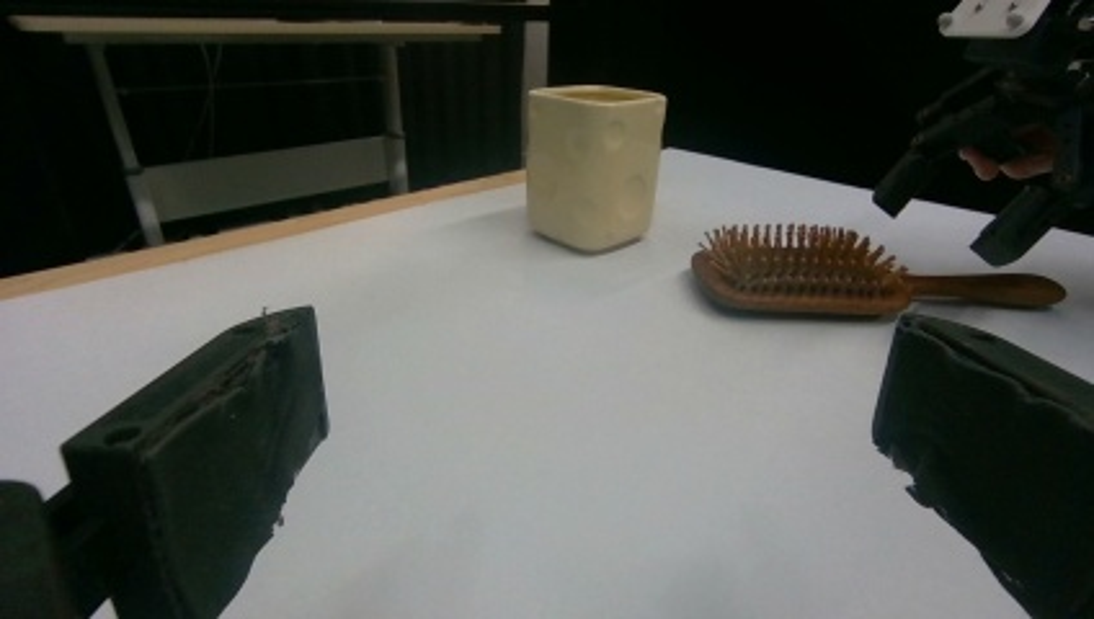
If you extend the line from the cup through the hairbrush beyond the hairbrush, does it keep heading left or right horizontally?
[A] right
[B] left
A
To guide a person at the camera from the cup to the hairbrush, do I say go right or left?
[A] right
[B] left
A
